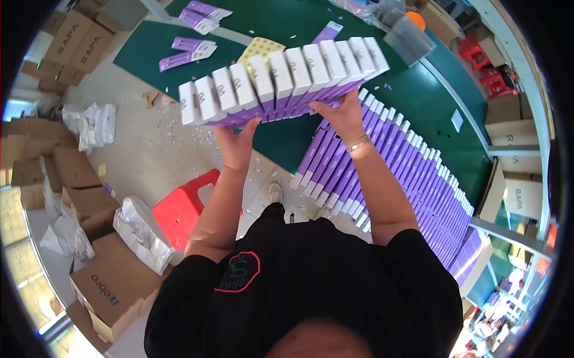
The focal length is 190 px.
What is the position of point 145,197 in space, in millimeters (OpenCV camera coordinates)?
(-1235, 159, 1365)

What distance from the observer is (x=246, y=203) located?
1302 millimetres

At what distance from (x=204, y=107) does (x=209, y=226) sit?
0.806 ft

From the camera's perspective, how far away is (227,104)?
7.43 inches

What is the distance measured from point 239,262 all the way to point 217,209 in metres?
0.15

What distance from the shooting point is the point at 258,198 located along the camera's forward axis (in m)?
1.30

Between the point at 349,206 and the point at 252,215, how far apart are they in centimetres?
91.7

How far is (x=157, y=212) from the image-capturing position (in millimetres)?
856

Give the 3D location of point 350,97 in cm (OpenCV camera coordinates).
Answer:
(13.4, -15.9, 31.0)

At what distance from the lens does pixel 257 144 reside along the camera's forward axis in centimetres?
58.2

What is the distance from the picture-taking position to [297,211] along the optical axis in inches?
50.49

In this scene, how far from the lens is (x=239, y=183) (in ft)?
1.23

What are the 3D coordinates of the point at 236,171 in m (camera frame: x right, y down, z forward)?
(-0.088, -0.017, 0.368)

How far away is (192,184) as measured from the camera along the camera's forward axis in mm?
914

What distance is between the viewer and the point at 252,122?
1.137ft

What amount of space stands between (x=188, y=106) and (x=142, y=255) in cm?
153.8
